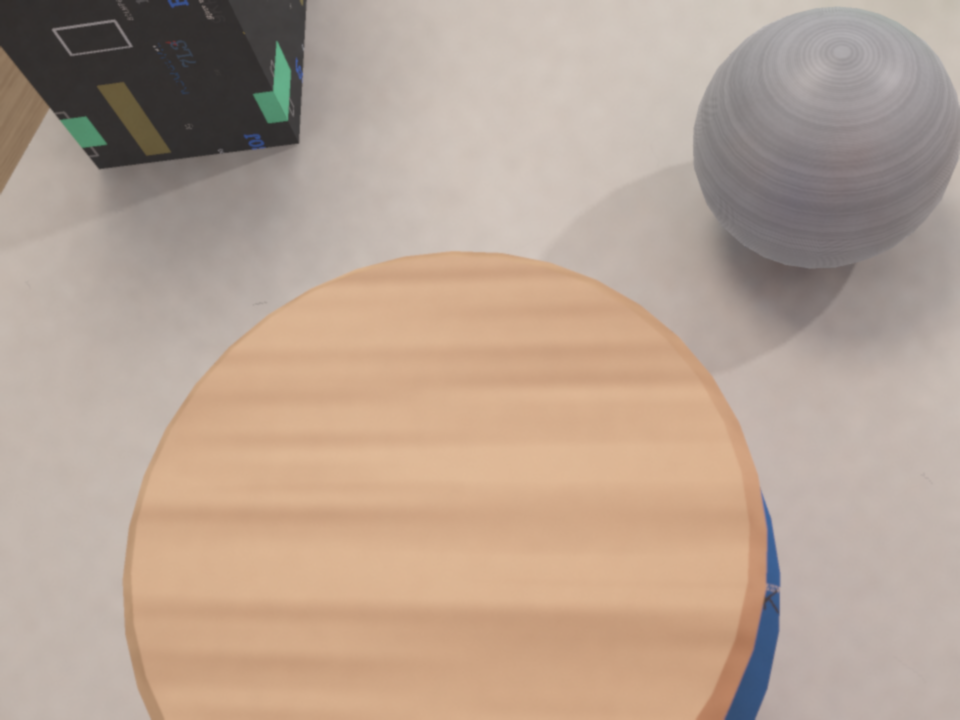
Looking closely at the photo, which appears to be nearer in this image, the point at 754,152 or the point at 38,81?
the point at 754,152

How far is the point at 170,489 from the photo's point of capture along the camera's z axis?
0.123 meters

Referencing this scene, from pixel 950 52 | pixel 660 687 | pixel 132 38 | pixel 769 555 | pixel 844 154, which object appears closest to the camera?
pixel 660 687

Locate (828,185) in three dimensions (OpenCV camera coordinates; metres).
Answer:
(0.082, -0.041, 0.245)

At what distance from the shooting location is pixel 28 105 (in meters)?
1.551

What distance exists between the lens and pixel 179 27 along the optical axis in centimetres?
29.4

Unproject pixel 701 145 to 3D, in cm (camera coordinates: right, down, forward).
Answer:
(5.7, -5.5, 26.8)

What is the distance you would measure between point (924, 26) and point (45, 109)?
4.831ft

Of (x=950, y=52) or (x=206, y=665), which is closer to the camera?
(x=206, y=665)

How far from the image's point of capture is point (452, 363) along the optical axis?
12.5 centimetres

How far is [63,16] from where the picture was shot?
0.289m

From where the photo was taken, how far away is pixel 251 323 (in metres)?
0.315

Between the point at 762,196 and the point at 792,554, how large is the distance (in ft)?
0.294

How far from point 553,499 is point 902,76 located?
6.91 inches

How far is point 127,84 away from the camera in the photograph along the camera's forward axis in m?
0.314

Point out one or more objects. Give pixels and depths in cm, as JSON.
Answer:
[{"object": "ball", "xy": [827, 137], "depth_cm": 24.1}]

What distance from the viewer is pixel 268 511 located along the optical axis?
12.0 cm

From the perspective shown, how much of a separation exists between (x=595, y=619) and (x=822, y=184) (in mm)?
167
